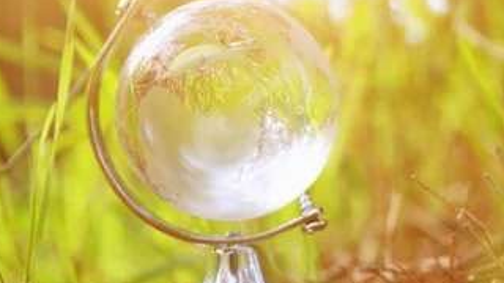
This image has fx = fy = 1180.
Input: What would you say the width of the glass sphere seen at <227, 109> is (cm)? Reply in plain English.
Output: 4.9 centimetres or so.
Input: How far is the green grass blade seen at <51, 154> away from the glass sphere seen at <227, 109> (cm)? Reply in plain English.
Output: Roughly 4.1 centimetres.
